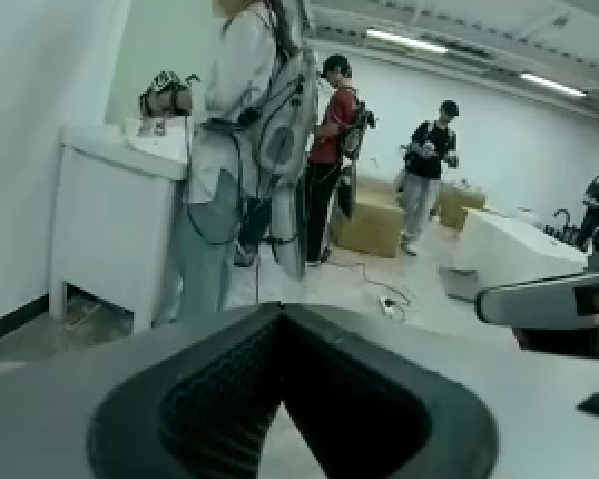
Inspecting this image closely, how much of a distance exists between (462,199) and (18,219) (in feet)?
17.351

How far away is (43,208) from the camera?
109.0 cm

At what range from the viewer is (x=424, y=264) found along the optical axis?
3295 mm

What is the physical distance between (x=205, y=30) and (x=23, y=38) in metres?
1.730

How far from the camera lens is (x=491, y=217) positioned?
10.623 ft

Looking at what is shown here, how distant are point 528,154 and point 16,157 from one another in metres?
5.662

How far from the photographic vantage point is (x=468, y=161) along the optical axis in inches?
176.93

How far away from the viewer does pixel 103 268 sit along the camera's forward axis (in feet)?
3.946

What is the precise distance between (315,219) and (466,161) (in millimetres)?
3198

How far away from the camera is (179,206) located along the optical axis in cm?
115.7

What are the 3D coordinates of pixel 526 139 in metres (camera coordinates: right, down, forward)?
(3.375, -1.288, 4.312)

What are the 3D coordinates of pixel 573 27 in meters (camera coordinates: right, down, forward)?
(3.235, -2.165, 2.748)

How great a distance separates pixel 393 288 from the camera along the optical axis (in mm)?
2598

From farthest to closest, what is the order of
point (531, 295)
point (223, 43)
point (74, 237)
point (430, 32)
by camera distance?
1. point (430, 32)
2. point (74, 237)
3. point (223, 43)
4. point (531, 295)

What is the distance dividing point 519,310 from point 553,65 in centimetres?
524.7

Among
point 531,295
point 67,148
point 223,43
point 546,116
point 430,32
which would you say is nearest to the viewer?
point 531,295

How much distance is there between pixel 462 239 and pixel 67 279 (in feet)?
11.389

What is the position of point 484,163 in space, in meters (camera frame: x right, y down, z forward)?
(2.693, -0.976, 4.487)

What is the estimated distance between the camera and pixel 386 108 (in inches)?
168.27

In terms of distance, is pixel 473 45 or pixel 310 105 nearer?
pixel 310 105

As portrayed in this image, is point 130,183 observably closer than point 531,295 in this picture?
No

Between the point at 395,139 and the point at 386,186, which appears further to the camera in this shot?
the point at 395,139

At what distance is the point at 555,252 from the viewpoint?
2.306 metres
